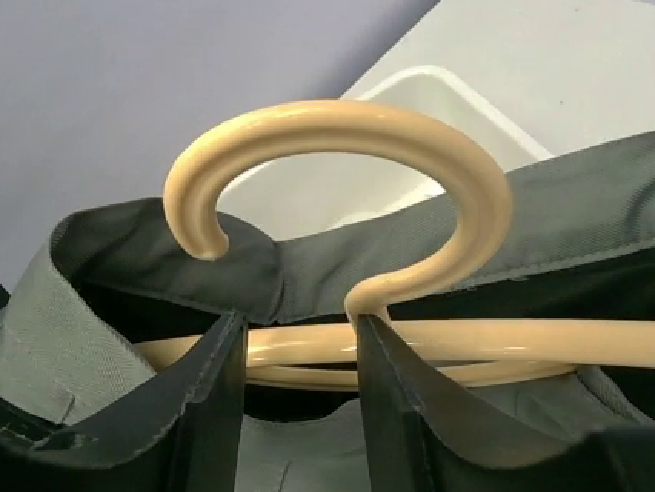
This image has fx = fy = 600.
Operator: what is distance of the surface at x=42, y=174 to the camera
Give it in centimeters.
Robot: 64.1
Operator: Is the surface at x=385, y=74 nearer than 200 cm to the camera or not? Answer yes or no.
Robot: yes
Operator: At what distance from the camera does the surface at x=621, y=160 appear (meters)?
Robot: 0.213
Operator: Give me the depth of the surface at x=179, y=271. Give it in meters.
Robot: 0.224
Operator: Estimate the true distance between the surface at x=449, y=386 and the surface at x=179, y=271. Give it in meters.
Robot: 0.148
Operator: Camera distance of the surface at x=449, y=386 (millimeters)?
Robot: 97
